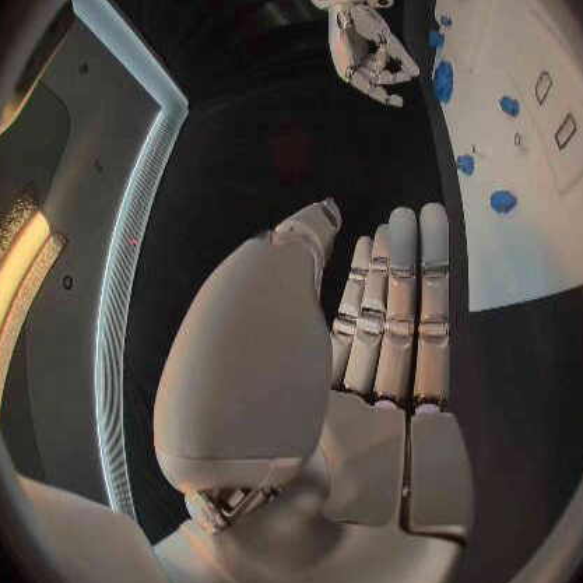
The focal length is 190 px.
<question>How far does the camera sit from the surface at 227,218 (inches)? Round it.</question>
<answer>31 in</answer>
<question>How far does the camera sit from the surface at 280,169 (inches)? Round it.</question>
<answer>29 in</answer>
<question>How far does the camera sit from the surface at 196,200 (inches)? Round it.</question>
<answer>36 in</answer>
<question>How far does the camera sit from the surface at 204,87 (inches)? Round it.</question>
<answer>49 in</answer>
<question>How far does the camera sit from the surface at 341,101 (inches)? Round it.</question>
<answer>26 in</answer>
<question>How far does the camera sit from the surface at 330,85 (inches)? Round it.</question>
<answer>27 in</answer>
